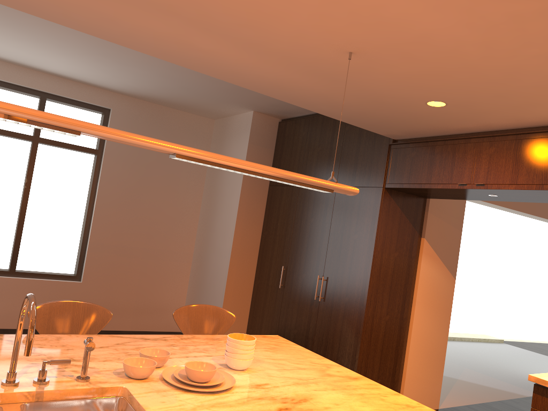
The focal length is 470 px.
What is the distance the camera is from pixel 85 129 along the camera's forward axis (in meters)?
1.76

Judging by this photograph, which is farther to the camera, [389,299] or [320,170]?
[320,170]

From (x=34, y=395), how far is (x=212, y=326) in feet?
4.84

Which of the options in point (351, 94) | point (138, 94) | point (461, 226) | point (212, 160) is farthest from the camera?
point (138, 94)

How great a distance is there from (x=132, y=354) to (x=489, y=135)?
2.95 m

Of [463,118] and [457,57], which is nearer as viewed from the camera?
[457,57]

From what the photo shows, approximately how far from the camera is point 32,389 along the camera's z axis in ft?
5.42

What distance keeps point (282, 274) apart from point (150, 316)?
2066 mm

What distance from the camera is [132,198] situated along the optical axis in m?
6.16

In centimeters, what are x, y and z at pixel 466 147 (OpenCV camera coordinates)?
(153, -46, 377)

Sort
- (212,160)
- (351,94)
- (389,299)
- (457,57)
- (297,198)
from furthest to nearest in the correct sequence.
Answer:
(297,198) > (389,299) > (351,94) > (457,57) > (212,160)

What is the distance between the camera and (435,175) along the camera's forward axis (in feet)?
13.0

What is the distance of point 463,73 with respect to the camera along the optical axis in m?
2.59

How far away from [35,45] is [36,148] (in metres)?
1.43

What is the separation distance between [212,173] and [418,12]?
15.6 ft

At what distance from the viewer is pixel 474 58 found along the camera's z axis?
2.38 metres

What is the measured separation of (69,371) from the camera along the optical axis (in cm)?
187

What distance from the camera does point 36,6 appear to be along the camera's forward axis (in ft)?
8.44

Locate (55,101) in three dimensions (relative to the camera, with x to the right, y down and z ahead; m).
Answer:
(-2.65, -1.26, 5.75)

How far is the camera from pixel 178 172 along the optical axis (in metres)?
6.46

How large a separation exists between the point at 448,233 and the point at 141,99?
13.4 ft

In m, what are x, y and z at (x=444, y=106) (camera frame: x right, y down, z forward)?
(1.15, -0.67, 3.21)

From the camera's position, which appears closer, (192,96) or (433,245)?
(433,245)
